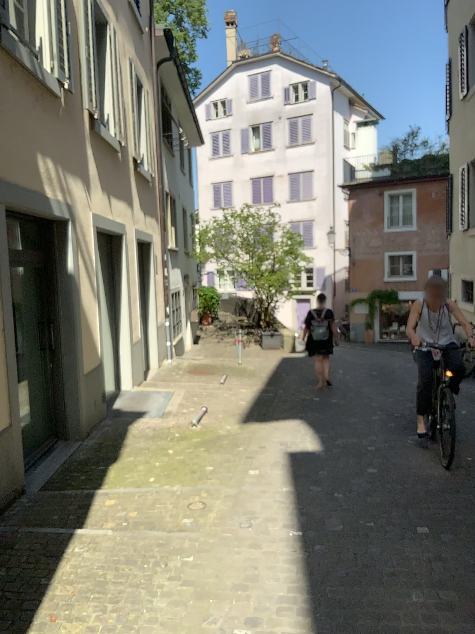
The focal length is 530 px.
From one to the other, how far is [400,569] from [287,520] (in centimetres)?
90

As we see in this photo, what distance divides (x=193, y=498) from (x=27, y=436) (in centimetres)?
170

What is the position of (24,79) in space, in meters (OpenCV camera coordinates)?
(-1.89, -2.08, 4.71)

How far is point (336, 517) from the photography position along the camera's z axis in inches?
141

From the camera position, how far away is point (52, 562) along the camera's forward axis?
118 inches

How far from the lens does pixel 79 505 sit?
3.99 m

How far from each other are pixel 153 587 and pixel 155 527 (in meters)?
0.79

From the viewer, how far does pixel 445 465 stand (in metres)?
4.66

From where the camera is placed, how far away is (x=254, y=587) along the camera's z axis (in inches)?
108

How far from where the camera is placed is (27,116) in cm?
472

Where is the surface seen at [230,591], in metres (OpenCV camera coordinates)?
(-0.04, 1.40, 2.70)

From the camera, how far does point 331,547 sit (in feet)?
10.3

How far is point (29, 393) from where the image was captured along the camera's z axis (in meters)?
4.80

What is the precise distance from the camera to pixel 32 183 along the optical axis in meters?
4.76

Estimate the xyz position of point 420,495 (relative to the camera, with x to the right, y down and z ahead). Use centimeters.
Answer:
(136, 134, 397)
